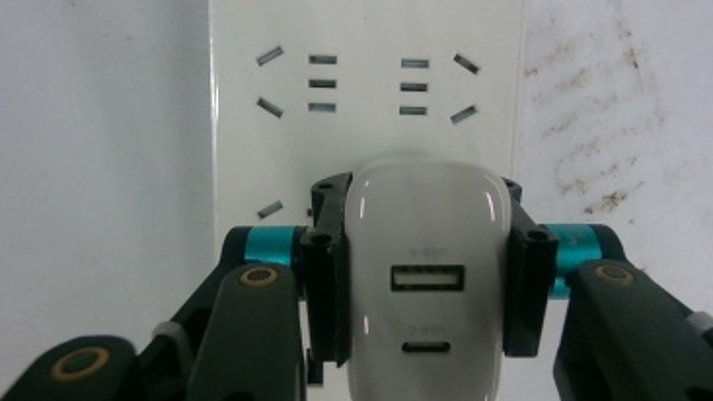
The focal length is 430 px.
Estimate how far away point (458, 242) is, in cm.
8.8
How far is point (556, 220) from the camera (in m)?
0.154
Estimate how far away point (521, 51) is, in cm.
11.6
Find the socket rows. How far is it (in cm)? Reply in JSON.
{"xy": [324, 84], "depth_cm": 11.6}
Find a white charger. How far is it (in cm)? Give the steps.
Position in the image: (427, 296)
Endpoints: (351, 291), (503, 291)
Size in pixels = 503 - 351 = 152 px
Physical size ≈ 3.2 cm
Depth = focal length * physical size / size in pixels = 430 * 3.2 / 152 = 9.1 cm
